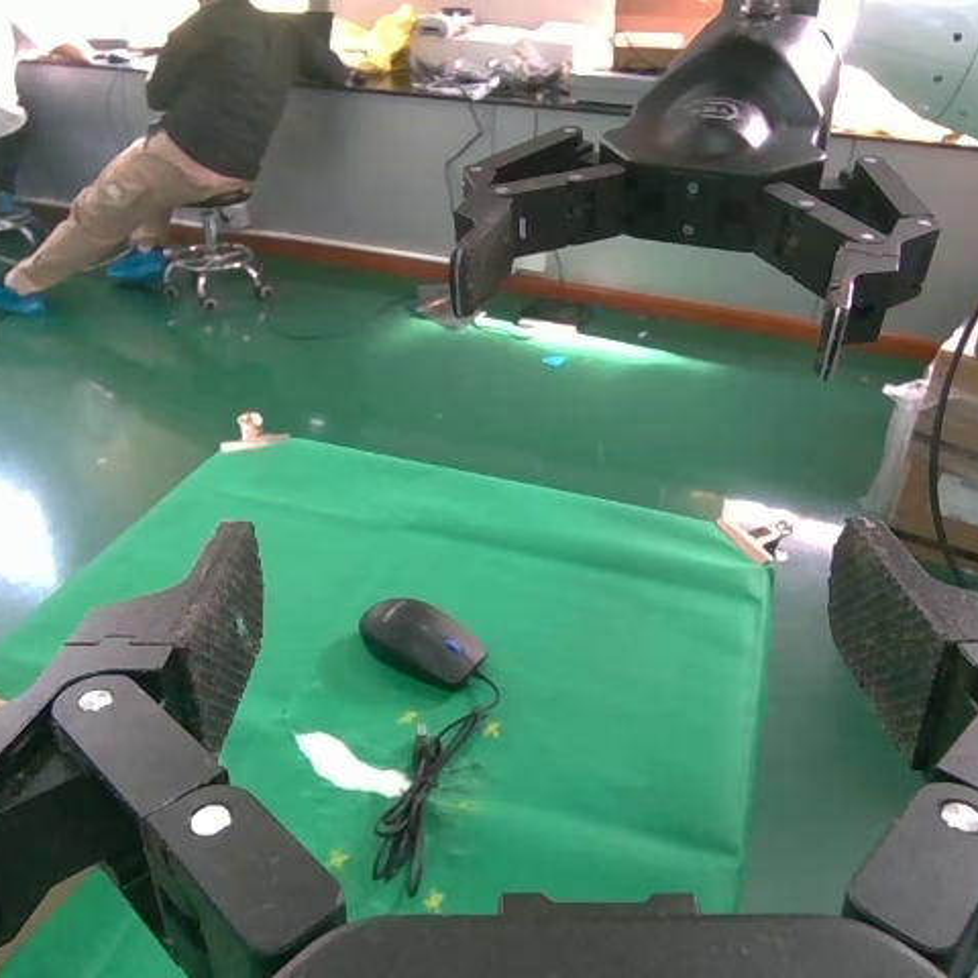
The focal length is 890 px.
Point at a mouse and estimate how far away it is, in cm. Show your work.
Position in the image: (422, 640)
Opposite edges: (365, 612), (482, 671)
Size in the image = sqrt((482 - 365)^2 + (671 - 612)^2) = 131 px
Physical size ≈ 10.3 cm
Depth = focal length * physical size / size in the image = 890 * 10.3 / 131 = 70.0 cm
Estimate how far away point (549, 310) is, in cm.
336.0
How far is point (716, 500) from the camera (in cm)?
233.8
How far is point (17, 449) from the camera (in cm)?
244.9
